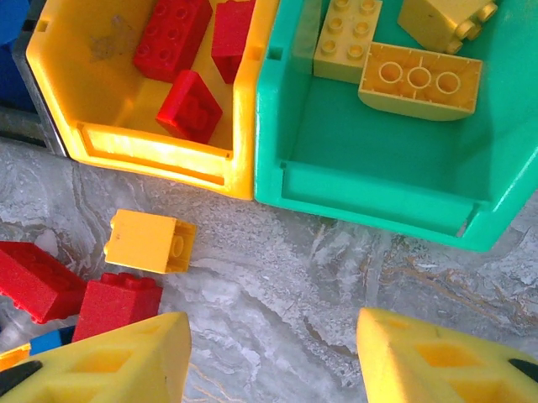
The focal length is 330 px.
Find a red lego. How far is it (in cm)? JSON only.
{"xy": [42, 287], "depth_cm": 19.1}
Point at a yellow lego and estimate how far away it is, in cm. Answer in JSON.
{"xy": [150, 243], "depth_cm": 18.6}
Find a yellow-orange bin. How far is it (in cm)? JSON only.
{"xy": [103, 105], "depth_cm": 21.1}
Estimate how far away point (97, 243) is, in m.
0.23
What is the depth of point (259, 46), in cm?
14.5
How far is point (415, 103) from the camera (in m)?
0.18
